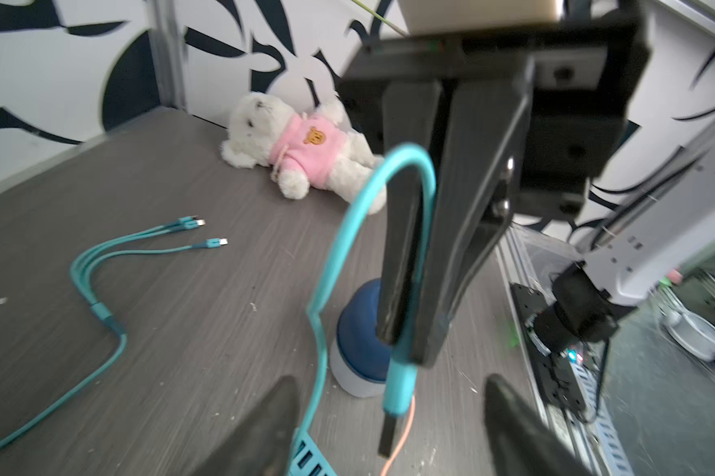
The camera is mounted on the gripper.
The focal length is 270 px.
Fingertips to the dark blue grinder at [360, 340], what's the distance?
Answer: approx 16.4cm
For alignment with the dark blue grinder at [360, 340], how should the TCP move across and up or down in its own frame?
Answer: 2.3cm to the left, 10.6cm down
